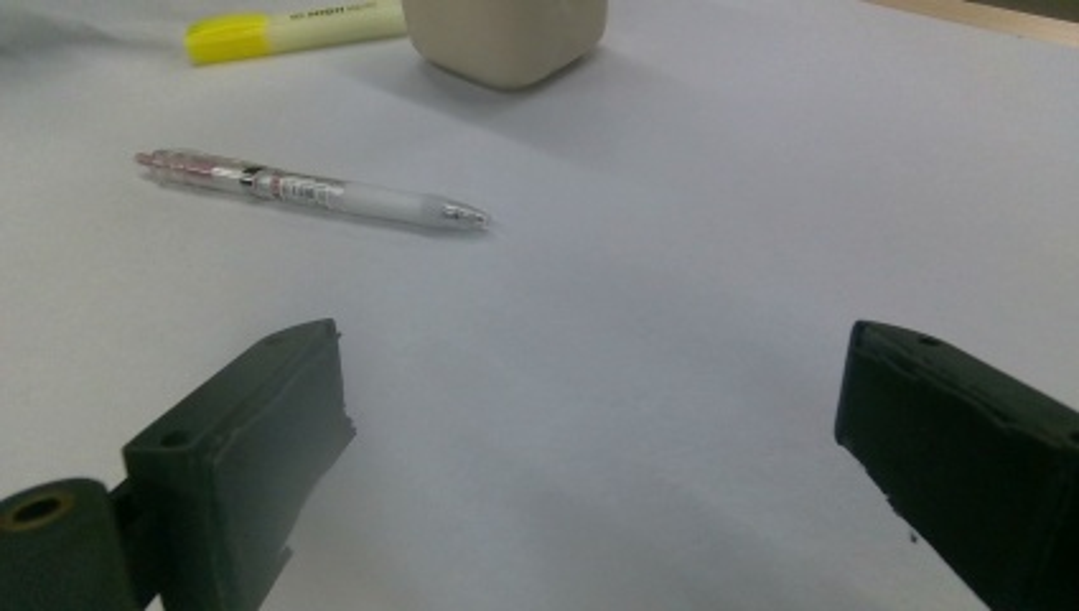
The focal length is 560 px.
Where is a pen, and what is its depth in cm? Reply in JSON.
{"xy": [311, 189], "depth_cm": 20.0}
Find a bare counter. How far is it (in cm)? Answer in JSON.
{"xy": [713, 255], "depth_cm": 18.4}
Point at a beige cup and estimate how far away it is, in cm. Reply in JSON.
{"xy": [505, 31], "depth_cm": 23.2}
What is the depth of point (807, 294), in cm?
17.2
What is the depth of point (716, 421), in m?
0.144
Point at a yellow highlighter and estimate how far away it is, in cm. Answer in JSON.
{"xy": [291, 29], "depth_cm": 28.8}
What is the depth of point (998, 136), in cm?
22.7
